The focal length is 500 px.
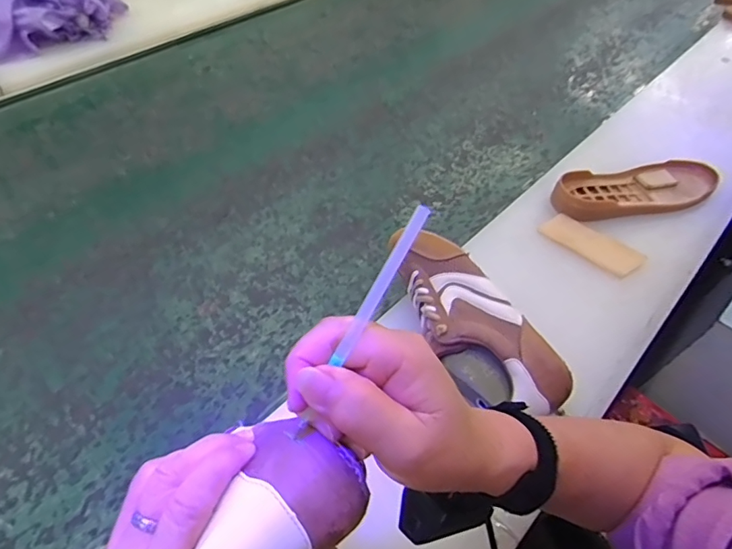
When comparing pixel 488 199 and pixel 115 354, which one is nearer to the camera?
pixel 115 354

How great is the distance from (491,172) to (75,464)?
725 millimetres

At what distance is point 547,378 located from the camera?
0.469 metres

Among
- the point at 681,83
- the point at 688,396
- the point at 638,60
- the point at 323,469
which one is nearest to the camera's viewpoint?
the point at 323,469

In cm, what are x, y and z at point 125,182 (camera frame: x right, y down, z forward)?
(-37.9, -14.5, 79.1)

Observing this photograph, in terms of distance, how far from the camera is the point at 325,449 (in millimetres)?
233

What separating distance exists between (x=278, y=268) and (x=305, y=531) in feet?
1.670

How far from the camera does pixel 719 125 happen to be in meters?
0.905

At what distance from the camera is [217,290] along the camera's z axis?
67.5 centimetres

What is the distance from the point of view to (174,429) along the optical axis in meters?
0.533

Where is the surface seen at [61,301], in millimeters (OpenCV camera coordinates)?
(-389, 34, 640)

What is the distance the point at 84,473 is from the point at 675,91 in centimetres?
117.3

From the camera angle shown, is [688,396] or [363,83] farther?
[363,83]

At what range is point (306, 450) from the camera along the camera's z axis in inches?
9.10

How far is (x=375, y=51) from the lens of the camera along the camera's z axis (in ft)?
3.702

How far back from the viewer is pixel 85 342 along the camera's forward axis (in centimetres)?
59.9

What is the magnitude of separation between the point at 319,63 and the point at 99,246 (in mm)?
628

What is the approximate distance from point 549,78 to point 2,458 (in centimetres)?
115.3

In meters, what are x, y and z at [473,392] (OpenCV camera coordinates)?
(0.103, 0.113, 0.481)

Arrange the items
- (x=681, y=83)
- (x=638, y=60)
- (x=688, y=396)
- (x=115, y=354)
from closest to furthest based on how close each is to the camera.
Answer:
1. (x=115, y=354)
2. (x=688, y=396)
3. (x=681, y=83)
4. (x=638, y=60)

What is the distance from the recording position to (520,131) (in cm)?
95.0

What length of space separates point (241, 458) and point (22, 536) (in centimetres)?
37.8
